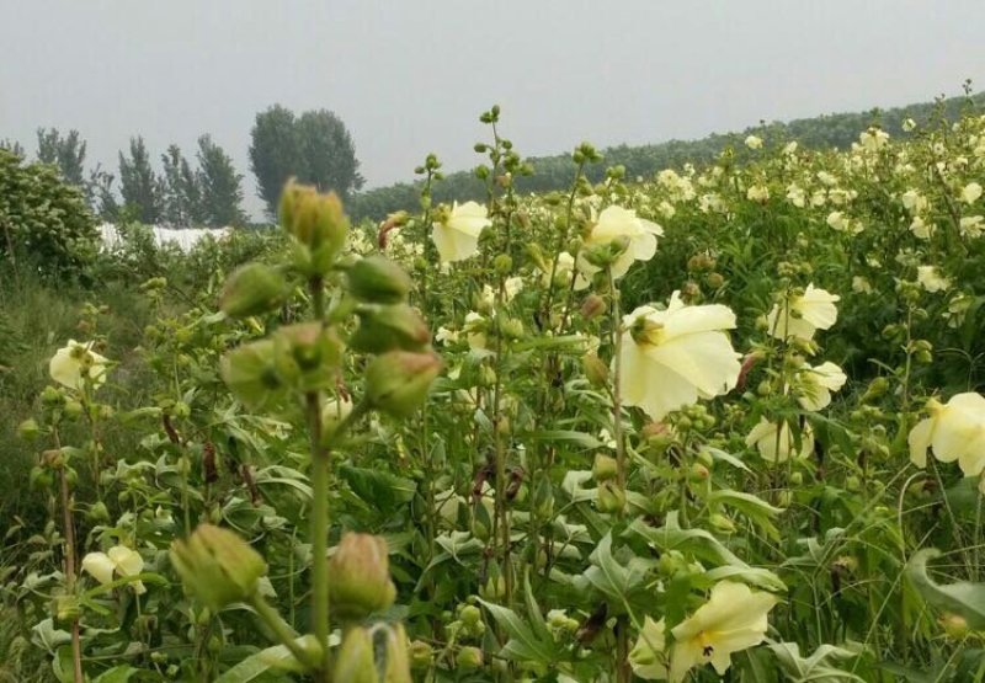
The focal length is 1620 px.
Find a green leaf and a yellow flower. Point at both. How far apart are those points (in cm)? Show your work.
Green leaf: at (706, 551), depth ≈ 135.8 cm
Yellow flower: at (676, 356), depth ≈ 144.1 cm
Gap across the image ≈ 16.4 cm
Depth gap = 144.1 - 135.8 = 8.3 cm
Straight-line distance = √(gap across the image² + depth gap²) = √(16.4² + 8.3²) = 18.4 cm
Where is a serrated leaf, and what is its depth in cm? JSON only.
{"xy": [520, 638], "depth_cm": 133.1}
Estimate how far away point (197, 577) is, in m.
0.894
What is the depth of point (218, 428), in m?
1.640
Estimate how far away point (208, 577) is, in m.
0.893
